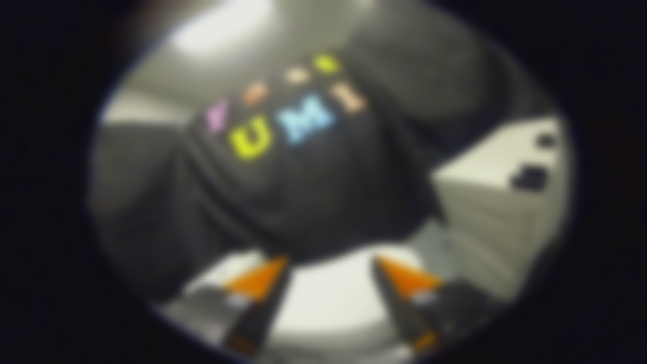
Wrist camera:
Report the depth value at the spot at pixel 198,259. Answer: 75.1 cm
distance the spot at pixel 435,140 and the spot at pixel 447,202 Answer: 67.2 cm
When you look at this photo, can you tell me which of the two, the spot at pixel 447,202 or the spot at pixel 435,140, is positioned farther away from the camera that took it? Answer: the spot at pixel 435,140
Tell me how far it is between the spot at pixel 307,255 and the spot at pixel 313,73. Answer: 168.4 cm
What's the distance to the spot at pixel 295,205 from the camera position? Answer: 109.6 cm
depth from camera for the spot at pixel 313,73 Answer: 106.5 cm
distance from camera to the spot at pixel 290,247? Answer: 110.8 cm
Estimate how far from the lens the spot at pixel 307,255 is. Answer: 111.6 cm
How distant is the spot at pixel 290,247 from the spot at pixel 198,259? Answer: 70.6 cm
